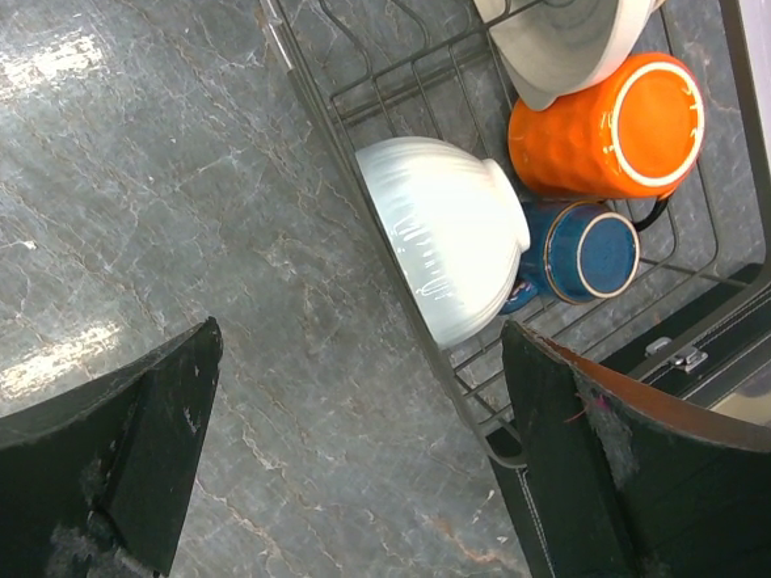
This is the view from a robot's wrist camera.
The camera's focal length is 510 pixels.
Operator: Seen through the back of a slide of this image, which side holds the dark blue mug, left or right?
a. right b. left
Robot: b. left
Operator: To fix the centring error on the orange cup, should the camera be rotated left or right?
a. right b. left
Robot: a. right
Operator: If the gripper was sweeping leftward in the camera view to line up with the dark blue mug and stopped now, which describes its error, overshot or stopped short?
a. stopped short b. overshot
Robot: b. overshot
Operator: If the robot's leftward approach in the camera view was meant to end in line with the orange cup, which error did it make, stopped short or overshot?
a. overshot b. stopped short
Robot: a. overshot
